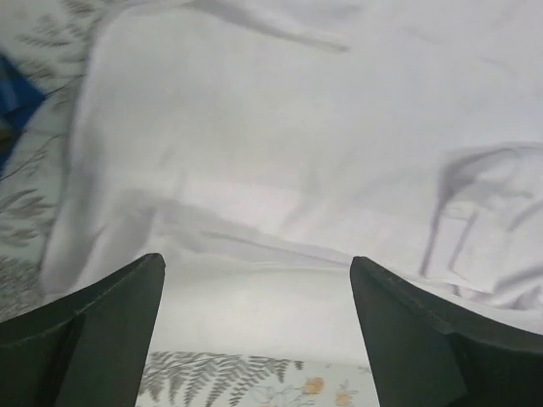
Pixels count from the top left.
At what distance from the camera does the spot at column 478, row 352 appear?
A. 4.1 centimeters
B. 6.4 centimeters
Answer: B
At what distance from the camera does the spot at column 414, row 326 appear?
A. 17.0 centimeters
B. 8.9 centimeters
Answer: B
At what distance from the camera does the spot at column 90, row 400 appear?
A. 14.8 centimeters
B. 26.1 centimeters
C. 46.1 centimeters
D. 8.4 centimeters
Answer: D
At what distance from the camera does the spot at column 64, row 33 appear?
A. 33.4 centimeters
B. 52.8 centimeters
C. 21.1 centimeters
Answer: C
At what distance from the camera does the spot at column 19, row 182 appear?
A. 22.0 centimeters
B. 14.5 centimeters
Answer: A
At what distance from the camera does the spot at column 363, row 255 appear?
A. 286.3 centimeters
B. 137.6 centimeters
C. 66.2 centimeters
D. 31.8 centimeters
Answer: D
